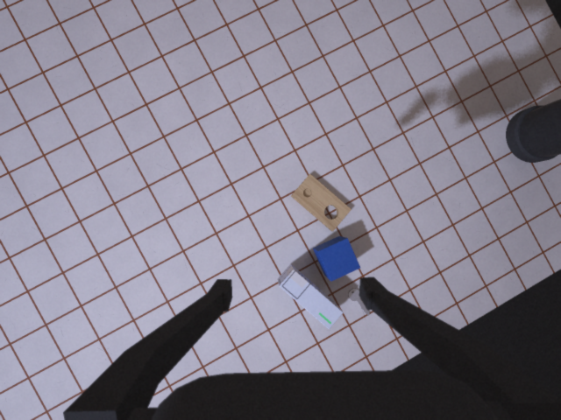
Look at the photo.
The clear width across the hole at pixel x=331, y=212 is 0.022 m.
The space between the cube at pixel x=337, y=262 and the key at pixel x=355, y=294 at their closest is 0.038 m.
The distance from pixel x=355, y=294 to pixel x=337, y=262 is 0.081 m.
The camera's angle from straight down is 4 deg.
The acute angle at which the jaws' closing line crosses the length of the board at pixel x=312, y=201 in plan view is 41 deg.
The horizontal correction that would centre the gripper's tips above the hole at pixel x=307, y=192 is 0.091 m.
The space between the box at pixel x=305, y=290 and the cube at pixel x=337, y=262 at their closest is 0.021 m.
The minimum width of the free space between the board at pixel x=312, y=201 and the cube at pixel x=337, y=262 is 0.012 m.
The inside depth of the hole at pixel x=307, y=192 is 0.005 m.
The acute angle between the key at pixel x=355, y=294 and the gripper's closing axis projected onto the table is 56 deg.
